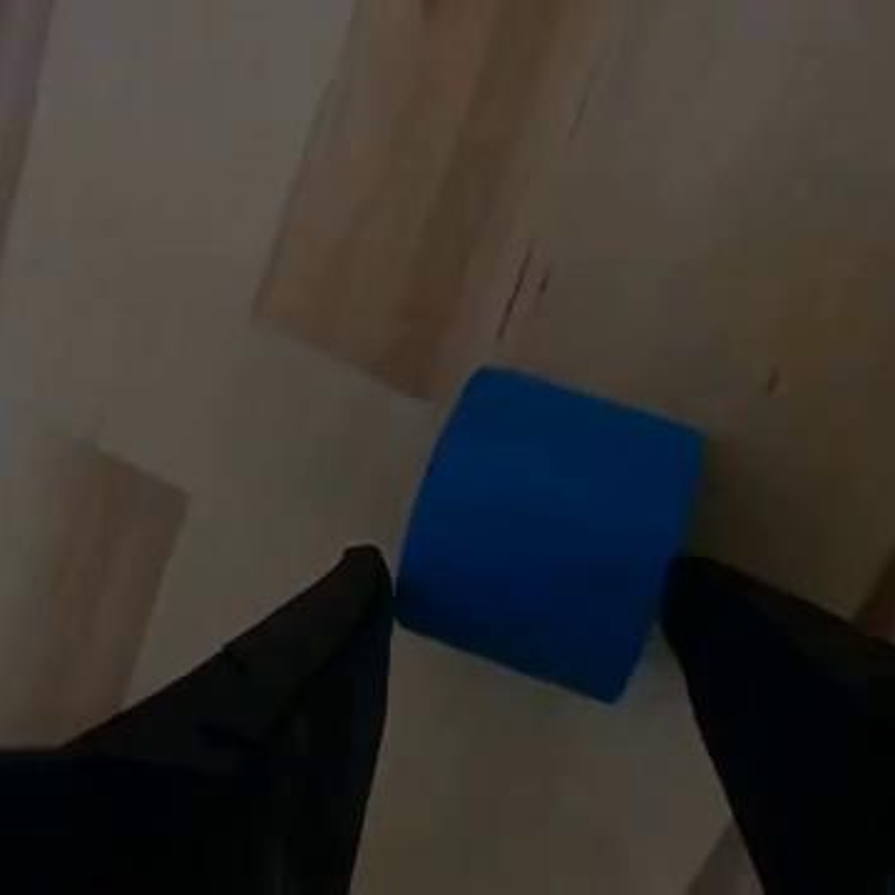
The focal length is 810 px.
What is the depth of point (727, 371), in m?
0.10
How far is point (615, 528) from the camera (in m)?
0.09
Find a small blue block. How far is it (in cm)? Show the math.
Pixel: (418, 560)
Edge pixels: (499, 662), (593, 398)
Apparent size = √((593 - 499)² + (662 - 398)²) = 280 px
Physical size ≈ 3.2 cm
Distance from the camera = focal length · physical size / apparent size = 810 · 3.2 / 280 = 9.3 cm
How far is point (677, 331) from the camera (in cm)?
9.6
